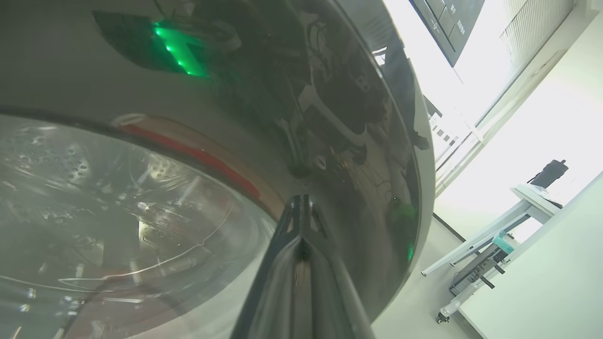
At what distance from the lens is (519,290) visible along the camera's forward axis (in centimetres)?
117.1

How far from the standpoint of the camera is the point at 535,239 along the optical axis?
1.18 metres
